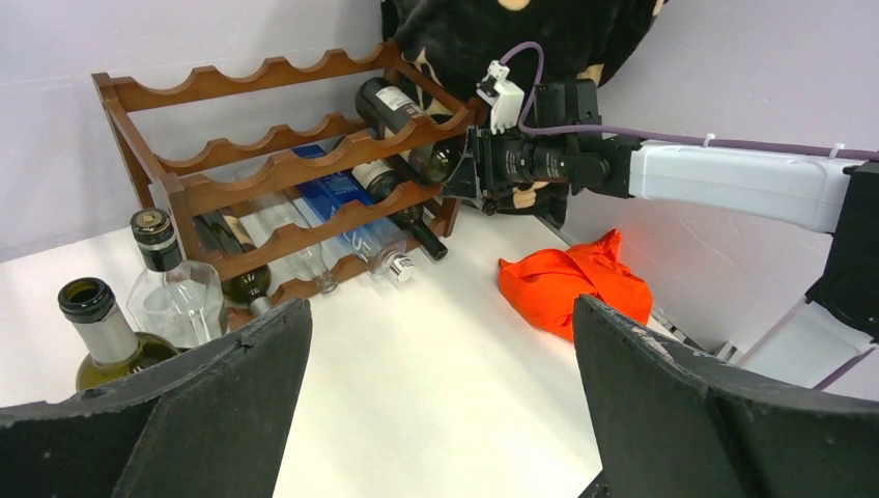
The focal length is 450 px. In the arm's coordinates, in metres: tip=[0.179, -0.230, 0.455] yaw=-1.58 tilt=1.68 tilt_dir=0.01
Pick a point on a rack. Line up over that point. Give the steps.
Rack: at (199, 194)
Spot straight below the gripper: below the picture
Error right in the picture ~ -0.203 m
Error up in the picture ~ 0.262 m
Picture right, in the arm's axes = (cos(yaw), sin(yaw)) = (cos(-1.58), sin(-1.58)) = (-0.009, -1.000)
Picture up, in the arm's axes = (-sin(yaw), cos(yaw)) = (1.000, -0.009)
Move = error right * picture right + error up * picture up = -0.203 * (-0.009, -1.000) + 0.262 * (1.000, -0.009) = (0.264, 0.201) m
Goal = tip + move = (0.179, -0.230) + (0.264, 0.201) = (0.443, -0.029) m
Length of the move = sqrt(0.264**2 + 0.201**2) = 0.332 m
Lined up before moving (within 0.02 m)? 0.332 >= 0.02, so no
